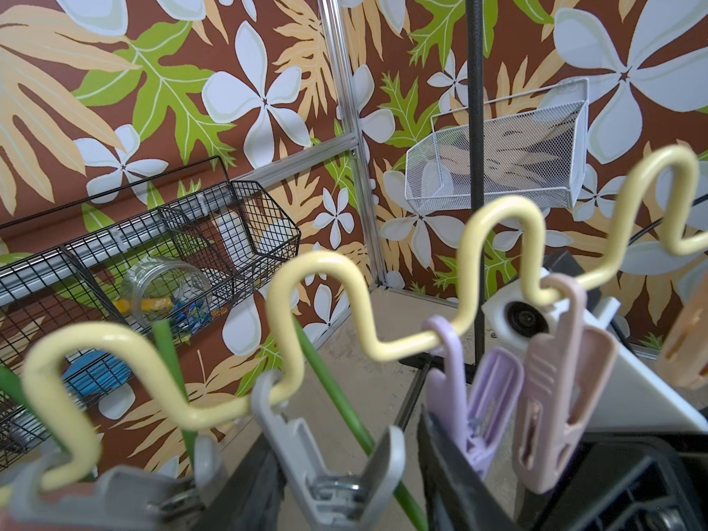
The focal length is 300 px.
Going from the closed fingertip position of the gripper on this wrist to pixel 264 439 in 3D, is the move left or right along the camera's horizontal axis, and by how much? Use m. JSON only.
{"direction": "left", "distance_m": 0.024}

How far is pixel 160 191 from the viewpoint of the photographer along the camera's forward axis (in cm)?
43.8

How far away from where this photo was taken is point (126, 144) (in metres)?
0.398

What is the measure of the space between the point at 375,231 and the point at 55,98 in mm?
652

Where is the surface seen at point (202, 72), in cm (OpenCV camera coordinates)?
(-23.4, -27.9, 45.6)

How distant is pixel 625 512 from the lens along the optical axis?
0.327ft

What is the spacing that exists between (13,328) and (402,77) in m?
0.702

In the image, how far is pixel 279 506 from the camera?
8.6 centimetres

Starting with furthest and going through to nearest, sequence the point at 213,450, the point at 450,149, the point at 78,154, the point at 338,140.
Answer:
the point at 338,140
the point at 450,149
the point at 78,154
the point at 213,450

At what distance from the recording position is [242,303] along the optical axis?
22.71 inches

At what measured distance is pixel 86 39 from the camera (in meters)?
0.352

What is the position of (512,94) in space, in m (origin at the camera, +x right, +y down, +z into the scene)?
(0.271, -0.275, 0.503)

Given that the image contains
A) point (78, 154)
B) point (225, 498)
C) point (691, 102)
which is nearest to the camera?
point (225, 498)

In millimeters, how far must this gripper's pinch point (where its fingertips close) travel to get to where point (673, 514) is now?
110

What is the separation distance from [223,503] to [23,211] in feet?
1.481

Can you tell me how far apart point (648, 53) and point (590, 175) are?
0.525 feet

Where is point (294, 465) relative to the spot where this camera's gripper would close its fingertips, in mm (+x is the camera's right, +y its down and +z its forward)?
(-16, -1, -19)

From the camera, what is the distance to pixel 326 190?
2.315ft

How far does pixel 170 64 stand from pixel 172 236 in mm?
228

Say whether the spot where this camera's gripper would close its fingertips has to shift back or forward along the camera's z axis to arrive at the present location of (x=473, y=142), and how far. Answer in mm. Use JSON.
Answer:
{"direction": "forward", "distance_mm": 249}

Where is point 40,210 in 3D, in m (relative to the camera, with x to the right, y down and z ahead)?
(-0.363, -0.060, 0.346)

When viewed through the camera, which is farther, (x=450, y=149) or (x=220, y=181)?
(x=450, y=149)

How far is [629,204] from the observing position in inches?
3.98

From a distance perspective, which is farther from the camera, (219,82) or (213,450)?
(219,82)

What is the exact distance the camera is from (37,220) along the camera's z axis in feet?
1.132

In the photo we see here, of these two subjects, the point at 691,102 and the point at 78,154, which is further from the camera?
the point at 691,102

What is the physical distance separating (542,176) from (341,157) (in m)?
0.431
